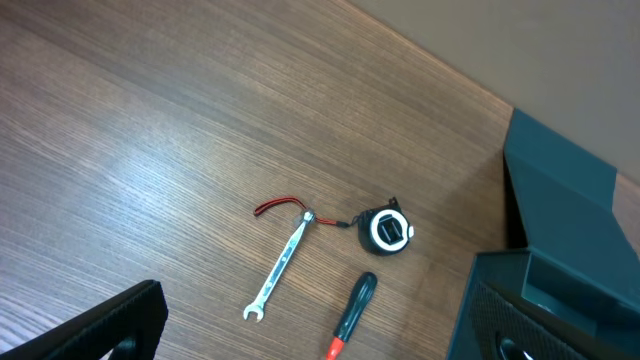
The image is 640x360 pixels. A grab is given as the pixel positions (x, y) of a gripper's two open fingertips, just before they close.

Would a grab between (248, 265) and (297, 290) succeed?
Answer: Yes

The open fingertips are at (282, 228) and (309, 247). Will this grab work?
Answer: Yes

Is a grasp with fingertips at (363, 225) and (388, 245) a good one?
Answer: No

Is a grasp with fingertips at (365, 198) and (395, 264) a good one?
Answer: Yes

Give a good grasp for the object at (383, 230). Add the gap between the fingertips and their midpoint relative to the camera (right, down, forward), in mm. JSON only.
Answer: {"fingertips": [[370, 200], [389, 263]], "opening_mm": 76, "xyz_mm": [69, 59, 380]}

